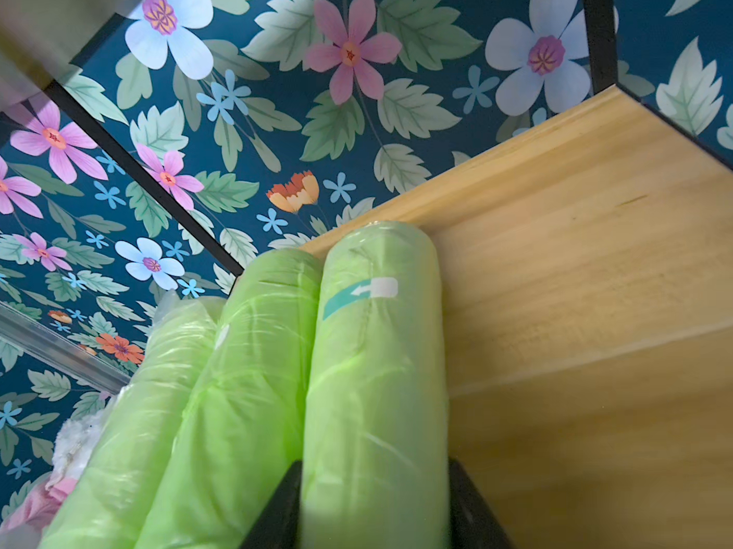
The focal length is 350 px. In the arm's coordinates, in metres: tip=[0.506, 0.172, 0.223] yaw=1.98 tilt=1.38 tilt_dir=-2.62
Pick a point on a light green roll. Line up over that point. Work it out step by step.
Light green roll: pixel (90, 537)
Spot straight below the gripper: (368, 479)
Offset right in the picture ≈ -0.101 m
Offset up in the picture ≈ -0.002 m
Picture right, in the arm's axes = (cos(yaw), sin(yaw)) = (cos(1.98), sin(1.98)) = (-0.398, 0.917)
Picture up, in the arm's axes = (-sin(yaw), cos(yaw)) = (-0.917, -0.398)
Move = offset right * picture right + offset up * picture up = -0.101 * (-0.398, 0.917) + (-0.002) * (-0.917, -0.398) = (0.042, -0.092) m
New position = tip + move = (0.506, 0.172) + (0.042, -0.092) = (0.548, 0.080) m
Length of the move = sqrt(0.042^2 + (-0.092)^2) = 0.101 m
Lined up before moving (within 0.02 m)? 0.101 >= 0.02, so no
